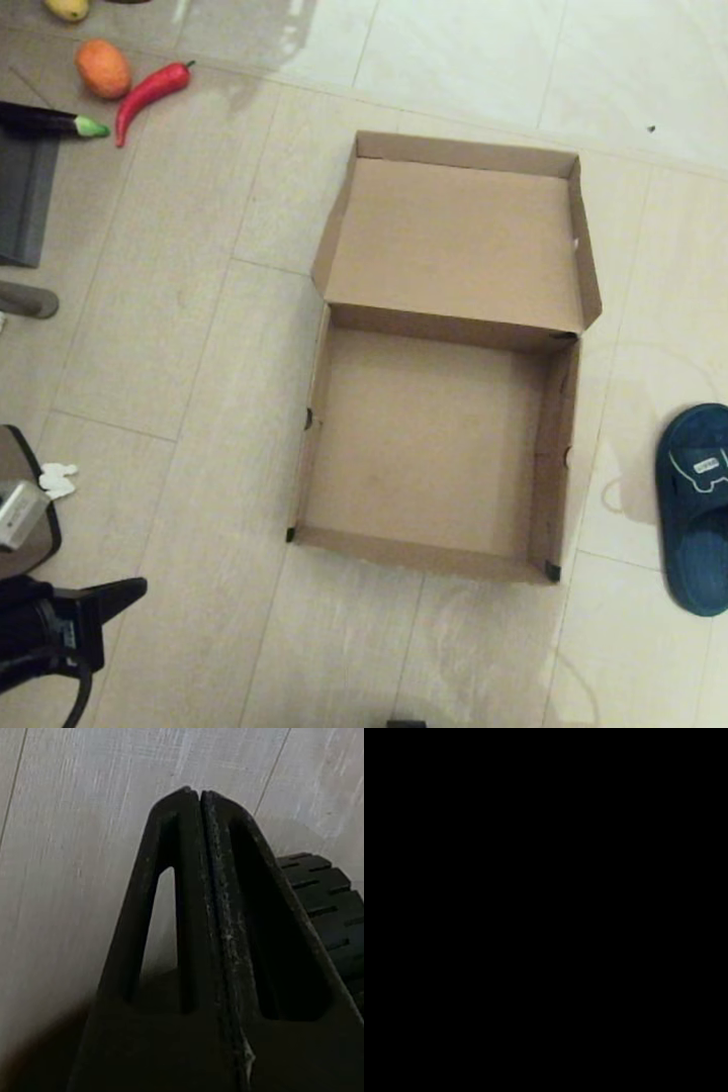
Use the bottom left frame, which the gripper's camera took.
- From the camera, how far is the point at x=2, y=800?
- 39.6 centimetres.
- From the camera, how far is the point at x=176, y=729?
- 42.1 centimetres.
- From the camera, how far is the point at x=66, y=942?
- 50.0 centimetres.
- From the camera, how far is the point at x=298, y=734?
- 47.3 centimetres.
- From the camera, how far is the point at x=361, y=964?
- 45.2 centimetres.
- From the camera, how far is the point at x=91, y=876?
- 46.9 centimetres.
